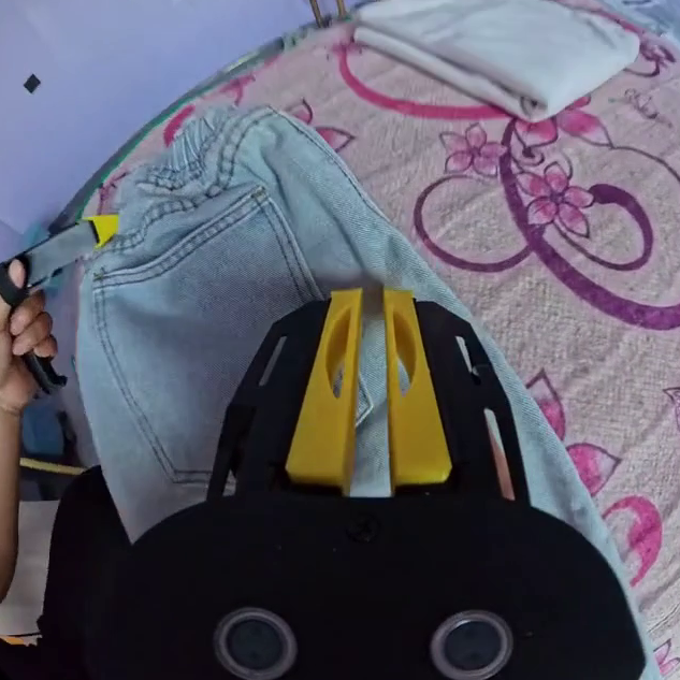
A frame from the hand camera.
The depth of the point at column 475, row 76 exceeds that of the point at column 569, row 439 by 49 millimeters.
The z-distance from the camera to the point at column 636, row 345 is 138 millimeters.
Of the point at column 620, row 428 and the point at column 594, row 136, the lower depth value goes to the point at column 620, row 428.
